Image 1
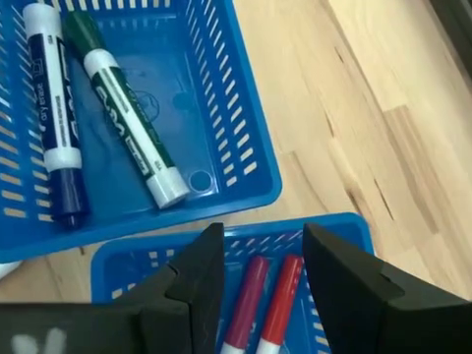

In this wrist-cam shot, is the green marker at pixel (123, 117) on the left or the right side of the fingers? left
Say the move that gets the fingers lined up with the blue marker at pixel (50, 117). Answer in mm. 101 to the left, then 29 up
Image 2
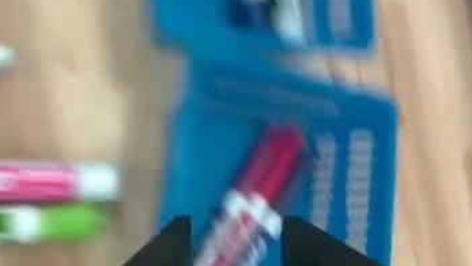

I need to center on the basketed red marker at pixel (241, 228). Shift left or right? right
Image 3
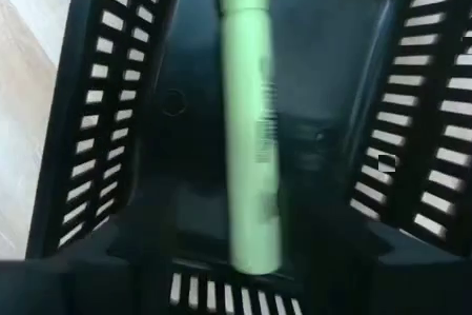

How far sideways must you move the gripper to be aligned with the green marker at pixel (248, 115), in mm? 8 to the right
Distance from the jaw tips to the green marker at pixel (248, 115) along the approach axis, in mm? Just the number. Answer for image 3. 22
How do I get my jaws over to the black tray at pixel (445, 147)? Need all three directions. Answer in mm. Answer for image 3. 64 to the right, then 15 up, then 4 back
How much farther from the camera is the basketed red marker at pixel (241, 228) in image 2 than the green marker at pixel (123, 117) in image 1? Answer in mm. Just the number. 65
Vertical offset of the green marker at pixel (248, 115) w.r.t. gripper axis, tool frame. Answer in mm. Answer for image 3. 17 up
